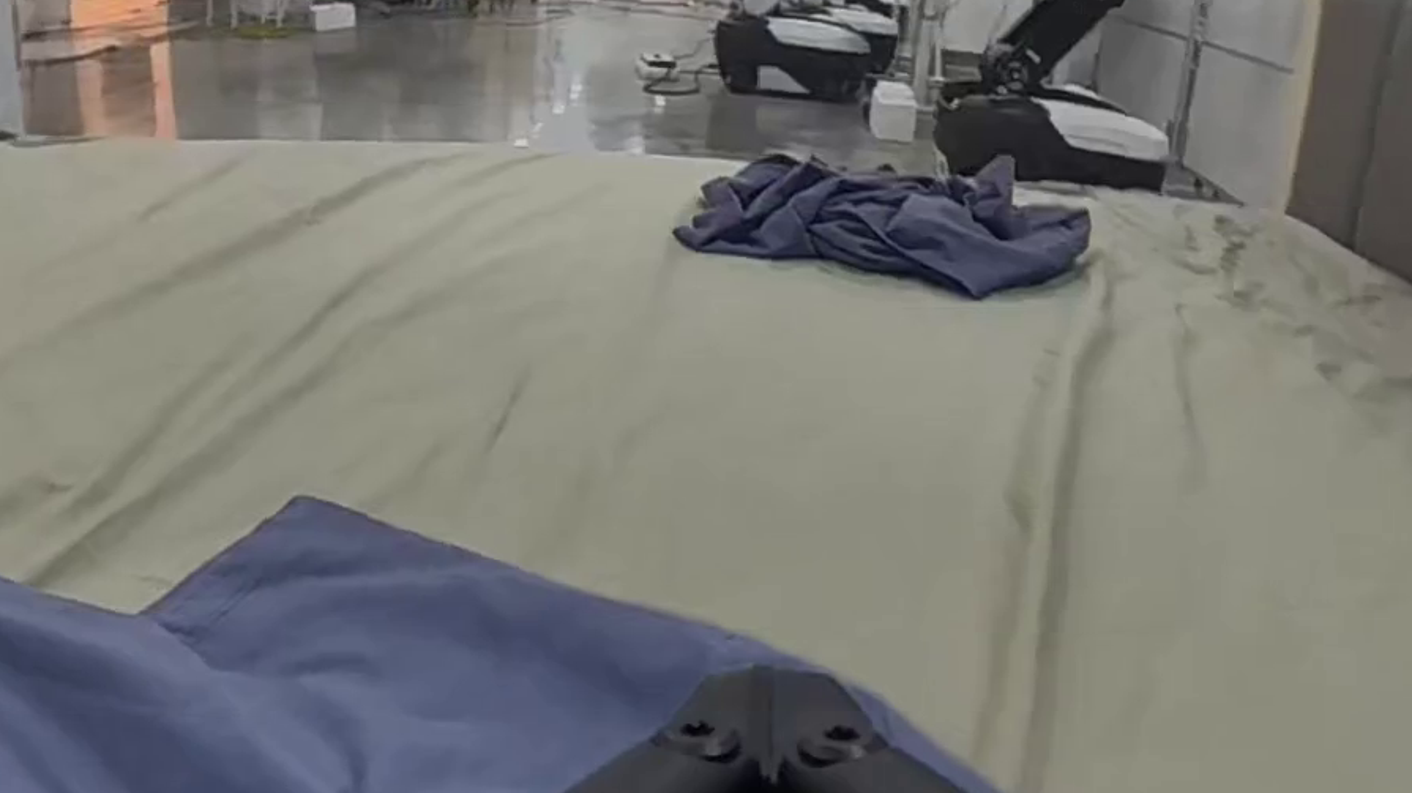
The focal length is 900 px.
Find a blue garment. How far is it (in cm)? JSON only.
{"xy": [945, 227], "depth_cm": 72.1}
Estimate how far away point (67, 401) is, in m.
0.402
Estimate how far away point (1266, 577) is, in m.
0.378
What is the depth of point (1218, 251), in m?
0.879
